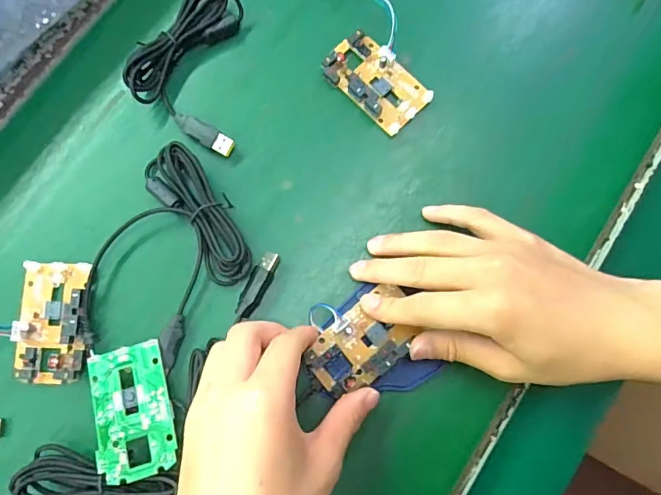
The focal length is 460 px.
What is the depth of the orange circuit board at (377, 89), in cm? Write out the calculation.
Edge pixels: (337, 44), (414, 117)
Real size ≈ 7.9 cm
Size in pixels = √((414 - 337)² + (117 - 44)²) = 106 px
Distance = focal length · real size / size in pixels = 460 · 7.9 / 106 = 34.3 cm
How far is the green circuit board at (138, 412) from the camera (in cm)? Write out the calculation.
Edge pixels: (121, 347), (139, 480)
Real size ≈ 8.3 cm
Size in pixels = √((139 - 121)² + (480 - 347)²) = 134 px
Distance = focal length · real size / size in pixels = 460 · 8.3 / 134 = 28.5 cm
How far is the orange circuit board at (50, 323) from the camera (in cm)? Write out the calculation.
Edge pixels: (53, 262), (44, 385)
Real size ≈ 8.1 cm
Size in pixels = √((53 - 44)² + (385 - 262)²) = 123 px
Distance = focal length · real size / size in pixels = 460 · 8.1 / 123 = 30.3 cm
